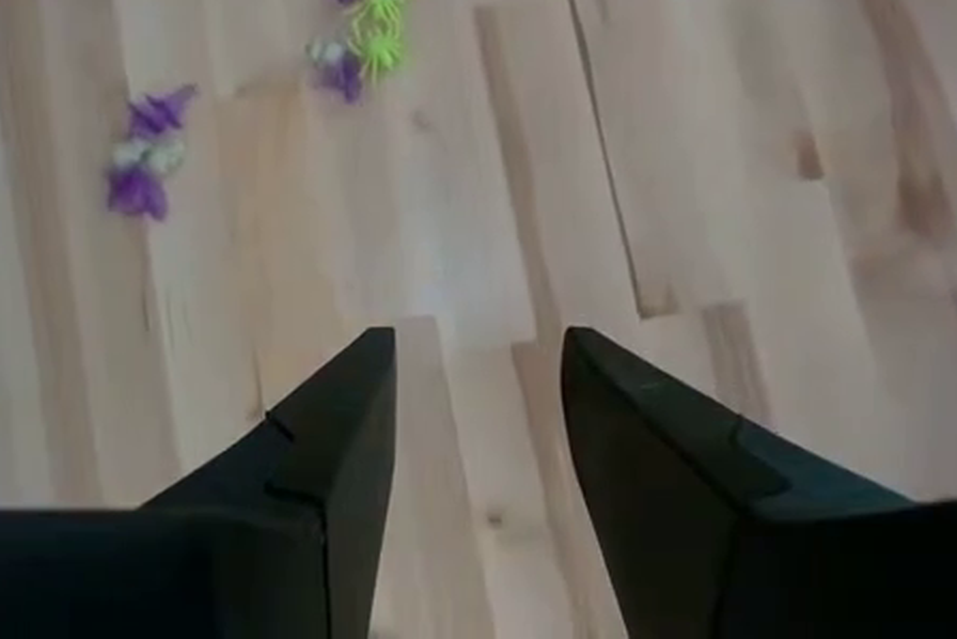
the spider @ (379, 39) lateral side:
left
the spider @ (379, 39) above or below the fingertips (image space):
above
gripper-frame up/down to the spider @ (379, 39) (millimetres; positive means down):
-34
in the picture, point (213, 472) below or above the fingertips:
below
